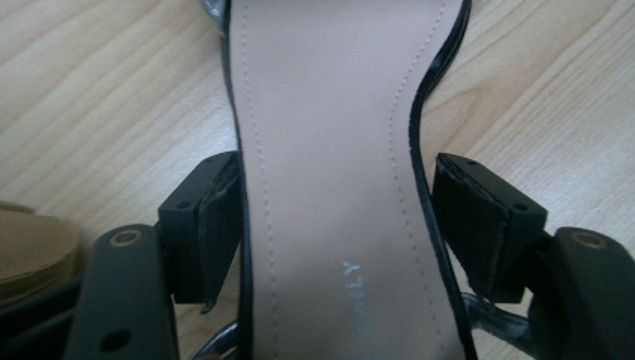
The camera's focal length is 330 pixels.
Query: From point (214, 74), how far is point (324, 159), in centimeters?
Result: 6.0 centimeters.
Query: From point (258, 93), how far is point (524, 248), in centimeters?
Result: 8.0 centimeters.
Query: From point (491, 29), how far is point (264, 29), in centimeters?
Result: 8.6 centimeters.
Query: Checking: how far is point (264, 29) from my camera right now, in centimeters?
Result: 10.7 centimeters.
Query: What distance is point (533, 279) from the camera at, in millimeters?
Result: 71 millimeters.
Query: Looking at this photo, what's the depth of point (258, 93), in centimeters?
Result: 9.7 centimeters.
